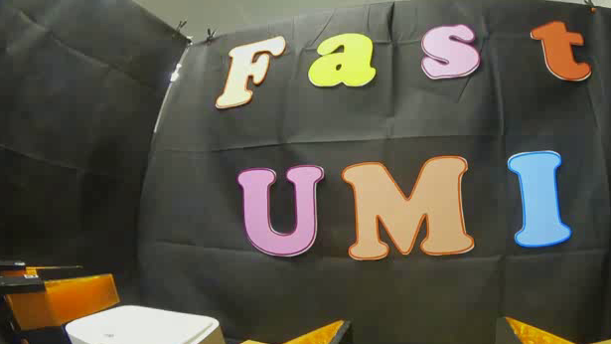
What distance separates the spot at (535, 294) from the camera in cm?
72.4 centimeters
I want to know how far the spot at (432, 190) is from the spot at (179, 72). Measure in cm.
143.9 centimeters
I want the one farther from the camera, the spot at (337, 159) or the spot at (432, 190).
the spot at (337, 159)
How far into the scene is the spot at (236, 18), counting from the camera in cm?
287.6 centimeters
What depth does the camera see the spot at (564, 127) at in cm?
80.2 centimeters
